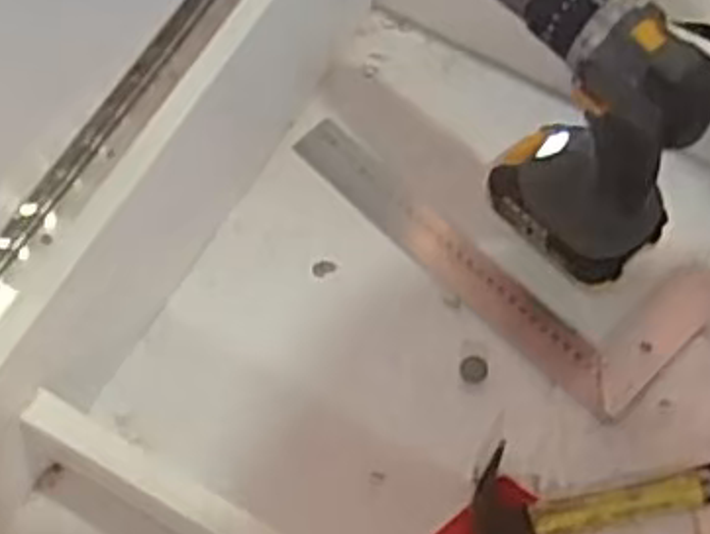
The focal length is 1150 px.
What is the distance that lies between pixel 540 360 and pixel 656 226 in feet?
0.405

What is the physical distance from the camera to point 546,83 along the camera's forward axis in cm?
86.3

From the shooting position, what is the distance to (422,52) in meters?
0.877

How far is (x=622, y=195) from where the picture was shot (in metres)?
0.721

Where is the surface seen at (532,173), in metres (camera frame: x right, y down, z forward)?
(0.120, -0.063, 0.779)

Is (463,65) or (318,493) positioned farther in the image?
(463,65)

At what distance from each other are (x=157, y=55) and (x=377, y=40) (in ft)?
0.774

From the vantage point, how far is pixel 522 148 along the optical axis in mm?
811

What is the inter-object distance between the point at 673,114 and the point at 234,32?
26.6cm

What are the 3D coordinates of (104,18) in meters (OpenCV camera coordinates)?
(-0.144, -0.143, 0.661)

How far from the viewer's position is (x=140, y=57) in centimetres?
68.3

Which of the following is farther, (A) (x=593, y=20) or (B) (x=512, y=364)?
(B) (x=512, y=364)

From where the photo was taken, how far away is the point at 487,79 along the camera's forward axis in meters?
0.866

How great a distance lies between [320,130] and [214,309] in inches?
6.23

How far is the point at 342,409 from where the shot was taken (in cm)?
76.7

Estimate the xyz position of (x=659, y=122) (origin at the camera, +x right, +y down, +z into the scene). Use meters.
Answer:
(0.170, -0.080, 0.646)

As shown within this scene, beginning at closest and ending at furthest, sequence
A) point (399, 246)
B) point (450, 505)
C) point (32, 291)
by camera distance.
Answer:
1. point (32, 291)
2. point (450, 505)
3. point (399, 246)

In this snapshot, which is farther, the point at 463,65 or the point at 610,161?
the point at 463,65

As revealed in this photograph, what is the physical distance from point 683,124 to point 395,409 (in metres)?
0.263

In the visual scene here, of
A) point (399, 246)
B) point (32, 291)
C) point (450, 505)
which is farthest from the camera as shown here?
point (399, 246)

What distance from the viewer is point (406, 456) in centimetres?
75.4

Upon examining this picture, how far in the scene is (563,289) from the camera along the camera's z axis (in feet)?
2.611

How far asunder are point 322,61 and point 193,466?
331 mm
